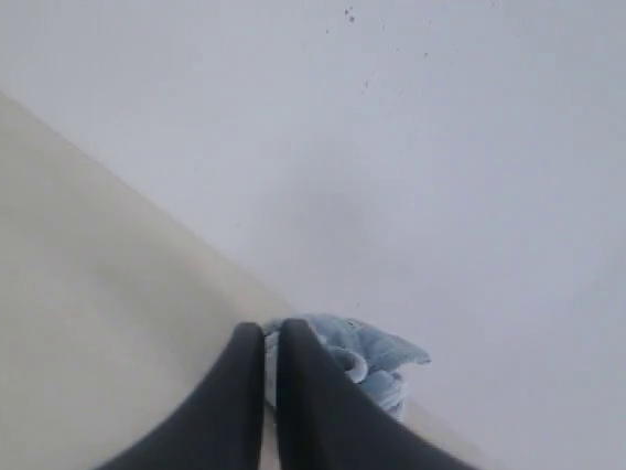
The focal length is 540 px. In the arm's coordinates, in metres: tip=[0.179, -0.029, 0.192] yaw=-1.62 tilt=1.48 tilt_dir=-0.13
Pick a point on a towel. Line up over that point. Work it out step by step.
Towel: at (362, 355)
Going straight down, the gripper lands: below the image
Offset right in the image ~ 0.248 m
Offset up in the image ~ 0.345 m
Image right, in the arm's axes = (cos(yaw), sin(yaw)) = (cos(-1.62), sin(-1.62)) = (-0.049, -0.999)
Image up, in the arm's axes = (-sin(yaw), cos(yaw)) = (0.999, -0.049)
Move = offset right * image right + offset up * image up = 0.248 * (-0.049, -0.999) + 0.345 * (0.999, -0.049) = (0.333, -0.265) m
Goal = tip + move = (0.179, -0.029) + (0.333, -0.265) = (0.512, -0.294) m
Distance to move = sqrt(0.333**2 + (-0.265)**2) = 0.426 m
Lined up before the move (within 0.02 m)? 0.426 >= 0.02, so no
